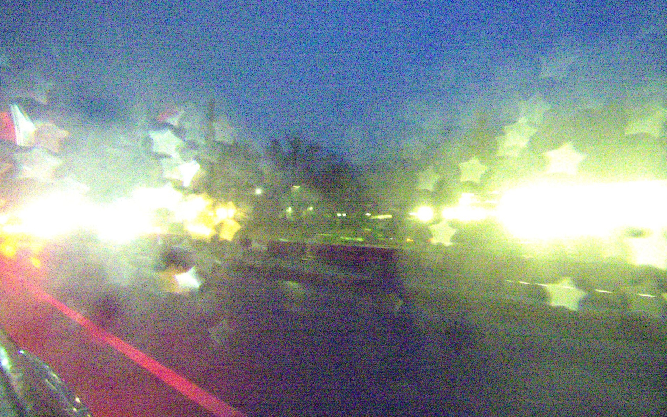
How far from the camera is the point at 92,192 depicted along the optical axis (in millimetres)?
61752

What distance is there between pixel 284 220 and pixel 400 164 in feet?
63.1

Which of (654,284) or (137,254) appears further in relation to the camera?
(137,254)

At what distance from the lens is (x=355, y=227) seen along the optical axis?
59751 millimetres

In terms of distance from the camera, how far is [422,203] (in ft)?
160

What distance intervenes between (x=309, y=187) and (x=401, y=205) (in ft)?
94.0

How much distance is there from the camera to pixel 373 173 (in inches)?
2245

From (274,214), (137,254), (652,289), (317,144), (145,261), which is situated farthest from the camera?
(317,144)

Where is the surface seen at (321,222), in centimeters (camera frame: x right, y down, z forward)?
(-98, 199, 4783)

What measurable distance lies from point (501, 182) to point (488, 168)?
2.05 metres

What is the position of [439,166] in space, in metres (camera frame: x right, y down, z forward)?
(14.79, -5.29, 46.11)

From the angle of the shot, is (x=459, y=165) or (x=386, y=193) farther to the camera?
(x=386, y=193)

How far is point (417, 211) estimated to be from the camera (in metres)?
48.5

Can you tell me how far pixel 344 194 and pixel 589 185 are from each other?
133ft

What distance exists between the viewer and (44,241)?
69.2ft

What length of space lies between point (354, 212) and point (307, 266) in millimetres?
37572

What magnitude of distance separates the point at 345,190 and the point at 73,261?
5429 cm

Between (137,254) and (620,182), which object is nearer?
(137,254)

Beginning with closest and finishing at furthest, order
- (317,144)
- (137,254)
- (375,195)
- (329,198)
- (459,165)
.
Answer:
(137,254) < (459,165) < (375,195) < (329,198) < (317,144)

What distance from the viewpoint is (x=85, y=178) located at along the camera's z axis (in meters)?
61.6

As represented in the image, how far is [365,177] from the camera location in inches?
2308

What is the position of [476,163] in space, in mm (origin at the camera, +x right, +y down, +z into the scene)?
(17385, -5021, 40586)

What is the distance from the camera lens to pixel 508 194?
3909 centimetres
